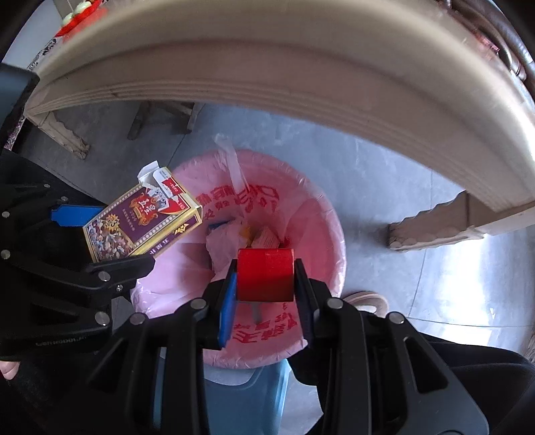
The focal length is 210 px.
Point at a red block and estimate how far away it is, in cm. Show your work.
Location: (264, 271)
Endpoints: (237, 275), (293, 275)
Apparent size = 293 - 237 = 56 px
Actual size ≈ 3.0 cm
Distance from the camera = focal length * actual size / apparent size = 210 * 3.0 / 56 = 11.2 cm
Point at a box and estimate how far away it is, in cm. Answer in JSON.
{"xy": [156, 212], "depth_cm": 13.1}
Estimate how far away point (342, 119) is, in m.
0.138
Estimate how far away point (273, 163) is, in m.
0.234
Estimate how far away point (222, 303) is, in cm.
8.3
